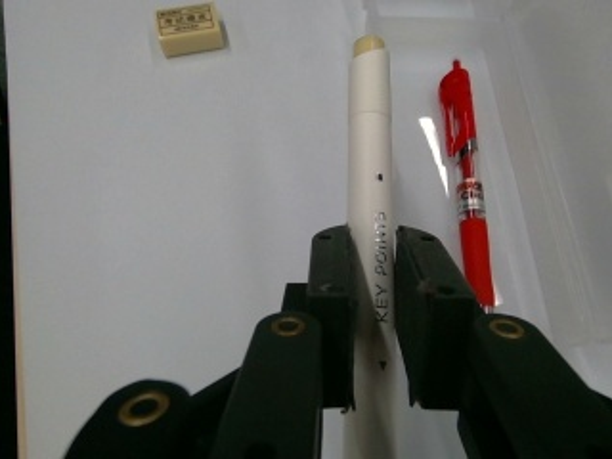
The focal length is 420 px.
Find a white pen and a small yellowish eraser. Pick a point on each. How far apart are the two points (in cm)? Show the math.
White pen: pixel (368, 421), depth ~ 8.0 cm
Small yellowish eraser: pixel (188, 23), depth ~ 21.7 cm
Gap in the image plane ~ 16.7 cm
Depth gap = 21.7 - 8.0 = 13.7 cm
Total distance = sqrt(gap in the image plane**2 + depth gap**2) = sqrt(16.7**2 + 13.7**2) = 21.6 cm
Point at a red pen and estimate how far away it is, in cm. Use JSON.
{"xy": [456, 83], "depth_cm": 21.2}
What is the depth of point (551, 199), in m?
0.200
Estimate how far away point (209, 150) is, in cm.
20.3
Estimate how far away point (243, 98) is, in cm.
21.5
